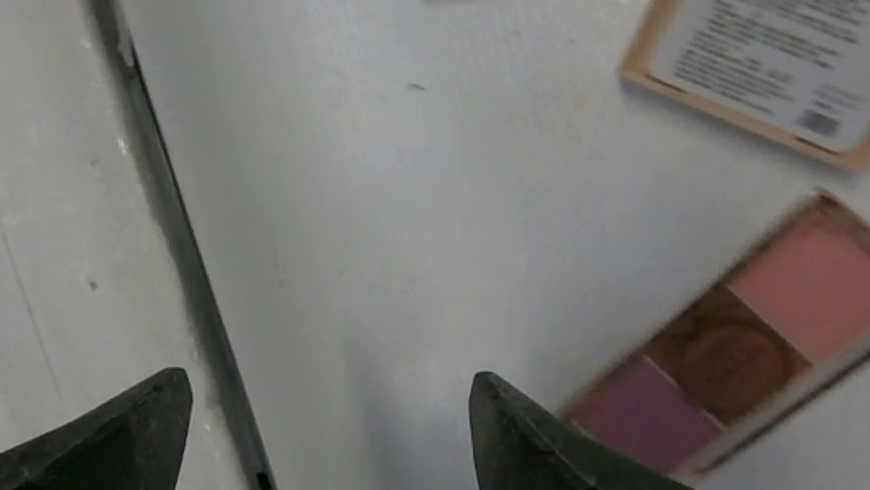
Input: sideways offset the long brown eyeshadow palette seen at (786,323) vs gripper
Use cm. Answer in JSON. Use signs: + is right.
Output: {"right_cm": 13.3}
Input: Does the TCP fall short of the long brown eyeshadow palette seen at (786,323) after 1.6 cm along its heading? Answer in JSON.
Output: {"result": true}
